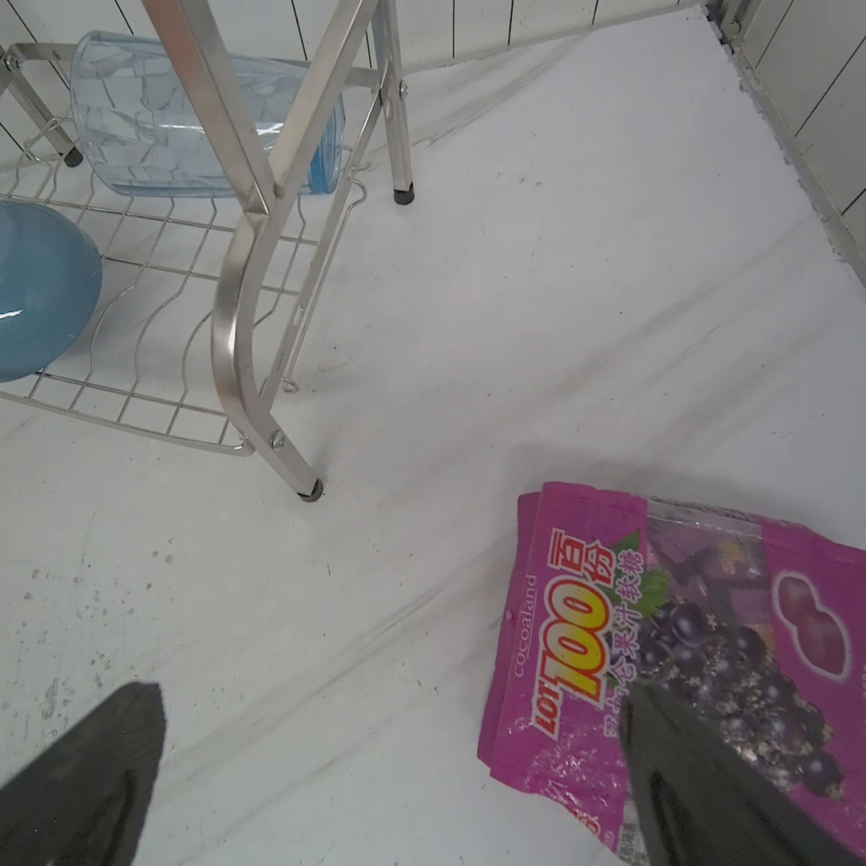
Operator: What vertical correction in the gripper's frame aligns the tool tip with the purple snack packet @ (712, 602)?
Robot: 63mm down
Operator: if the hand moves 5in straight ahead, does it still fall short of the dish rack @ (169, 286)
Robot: yes
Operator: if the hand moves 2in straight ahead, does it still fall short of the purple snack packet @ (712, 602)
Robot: yes
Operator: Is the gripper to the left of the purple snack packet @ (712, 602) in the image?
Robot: yes
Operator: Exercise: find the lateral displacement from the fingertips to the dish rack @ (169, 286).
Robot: 180mm left
